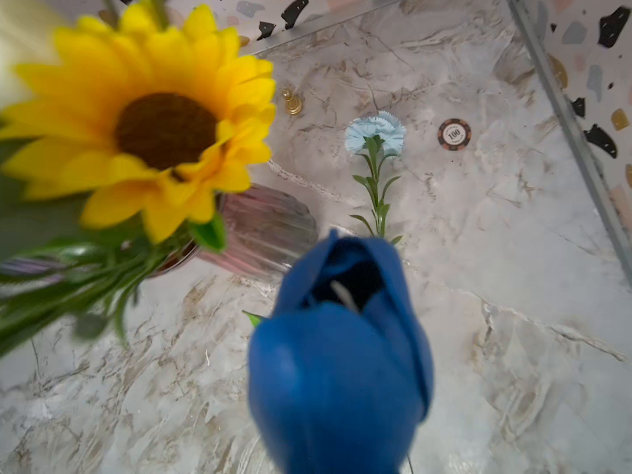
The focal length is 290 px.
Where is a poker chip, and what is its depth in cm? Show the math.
Pixel: (455, 131)
Opposite edges: (438, 134), (471, 134)
Size in the image = 471 − 438 = 33 px
True size ≈ 4.0 cm
Depth = focal length × true size / size in the image = 290 × 4.0 / 33 = 35.2 cm
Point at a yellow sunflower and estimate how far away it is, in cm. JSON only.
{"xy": [131, 75], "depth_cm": 10.3}
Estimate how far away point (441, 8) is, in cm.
41.0
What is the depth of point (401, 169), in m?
0.38
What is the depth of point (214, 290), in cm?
38.9
